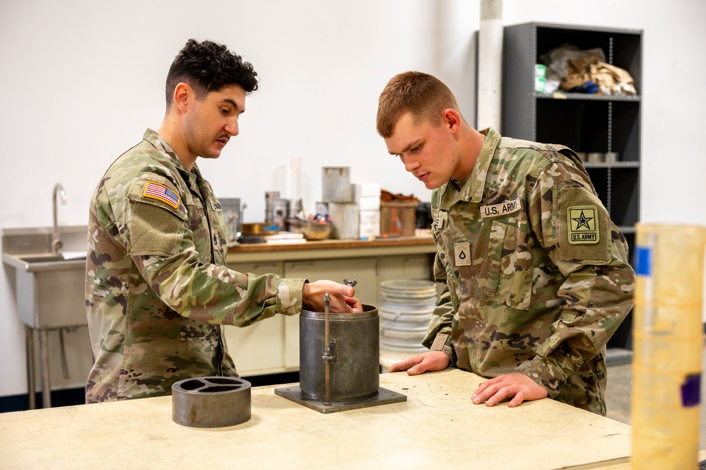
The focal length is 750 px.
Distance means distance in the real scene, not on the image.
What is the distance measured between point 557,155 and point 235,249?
2.58 metres

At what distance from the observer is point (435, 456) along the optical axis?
1564 mm

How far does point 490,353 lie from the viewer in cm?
218

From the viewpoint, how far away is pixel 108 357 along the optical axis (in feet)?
6.82

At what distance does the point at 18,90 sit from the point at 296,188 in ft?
6.02

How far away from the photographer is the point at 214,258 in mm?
2227

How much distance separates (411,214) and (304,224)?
2.54ft

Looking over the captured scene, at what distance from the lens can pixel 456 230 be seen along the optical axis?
2.27 metres

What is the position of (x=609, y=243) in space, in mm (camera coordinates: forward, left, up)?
(2002, -681, -22)

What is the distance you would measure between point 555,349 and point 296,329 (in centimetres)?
279

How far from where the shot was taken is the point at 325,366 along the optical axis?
192 centimetres

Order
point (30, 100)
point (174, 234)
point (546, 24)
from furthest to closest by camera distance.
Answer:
point (546, 24), point (30, 100), point (174, 234)

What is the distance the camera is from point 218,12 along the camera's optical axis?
5062 millimetres

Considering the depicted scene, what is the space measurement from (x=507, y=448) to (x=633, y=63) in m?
4.95

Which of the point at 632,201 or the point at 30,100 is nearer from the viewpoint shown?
the point at 30,100

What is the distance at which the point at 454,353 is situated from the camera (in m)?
2.37

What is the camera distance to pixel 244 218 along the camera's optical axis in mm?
5180

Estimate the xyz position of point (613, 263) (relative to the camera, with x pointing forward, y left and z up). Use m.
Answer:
(2.00, -0.69, -0.08)

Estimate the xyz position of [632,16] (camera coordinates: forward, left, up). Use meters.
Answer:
(6.48, -2.40, 1.87)

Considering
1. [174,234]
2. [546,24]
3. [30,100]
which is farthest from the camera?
[546,24]

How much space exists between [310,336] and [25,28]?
11.6 ft

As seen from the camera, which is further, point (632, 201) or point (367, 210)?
point (632, 201)

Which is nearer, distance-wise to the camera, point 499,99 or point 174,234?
point 174,234
